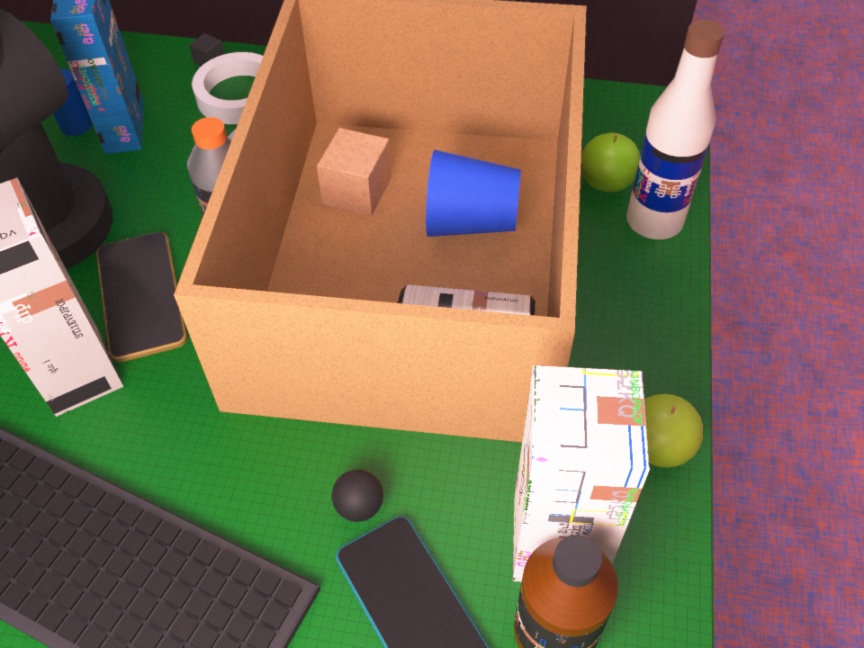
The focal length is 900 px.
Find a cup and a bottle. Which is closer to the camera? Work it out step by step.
Cup: pixel (470, 196), depth: about 86.5 cm
Bottle: pixel (565, 595), depth: about 58.2 cm
Compare the depths: 58.2 < 86.5
Answer: bottle
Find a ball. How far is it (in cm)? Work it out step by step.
Position in the image: (357, 495)
Edges: (357, 469), (357, 521)
Size in pixels = 521 - 469 = 52 px
Actual size: about 4.1 cm
Distance = focal length * actual size / size in pixels = 900 * 4.1 / 52 = 71.0 cm
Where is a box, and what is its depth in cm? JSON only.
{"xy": [580, 458], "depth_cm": 55.1}
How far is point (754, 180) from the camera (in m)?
1.855
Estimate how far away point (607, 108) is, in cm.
104.9
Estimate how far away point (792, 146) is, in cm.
191.4
